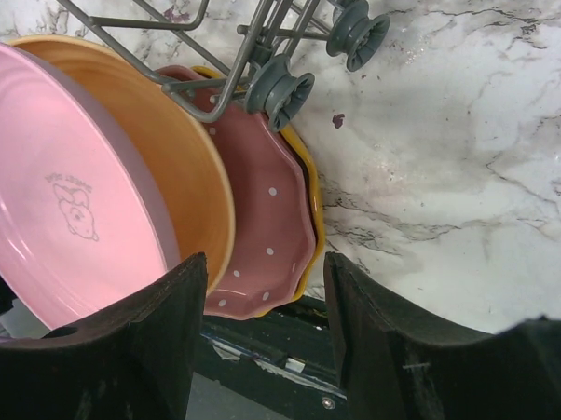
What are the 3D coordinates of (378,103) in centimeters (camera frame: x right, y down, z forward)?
(5.8, -6.3, 21.6)

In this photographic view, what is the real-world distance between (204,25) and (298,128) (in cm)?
10.0

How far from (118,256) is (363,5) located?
0.637 ft

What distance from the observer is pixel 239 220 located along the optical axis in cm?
27.2

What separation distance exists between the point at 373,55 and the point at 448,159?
0.07 metres

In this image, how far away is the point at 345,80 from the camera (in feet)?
0.72

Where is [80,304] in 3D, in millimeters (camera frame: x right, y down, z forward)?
(-148, 71, 268)

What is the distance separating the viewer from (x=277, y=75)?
0.15 metres

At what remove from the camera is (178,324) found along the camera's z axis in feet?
0.36

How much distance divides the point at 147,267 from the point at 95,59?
0.386 feet

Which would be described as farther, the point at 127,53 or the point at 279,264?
the point at 279,264

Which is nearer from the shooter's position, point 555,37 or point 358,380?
point 358,380

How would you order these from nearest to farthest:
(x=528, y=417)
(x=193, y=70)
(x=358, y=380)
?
(x=528, y=417) < (x=358, y=380) < (x=193, y=70)

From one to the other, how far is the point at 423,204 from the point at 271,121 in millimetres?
120

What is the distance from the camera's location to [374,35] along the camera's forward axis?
0.583 feet

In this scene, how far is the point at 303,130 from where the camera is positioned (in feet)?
0.81

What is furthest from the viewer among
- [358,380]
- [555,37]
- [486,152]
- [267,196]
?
[267,196]

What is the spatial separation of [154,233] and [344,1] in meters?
0.14

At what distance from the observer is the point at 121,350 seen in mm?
72

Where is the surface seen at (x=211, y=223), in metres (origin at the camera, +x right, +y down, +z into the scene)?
(-0.042, 0.008, 0.222)

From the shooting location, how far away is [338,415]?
320 mm

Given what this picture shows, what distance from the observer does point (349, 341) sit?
108 mm

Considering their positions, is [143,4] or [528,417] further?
[143,4]
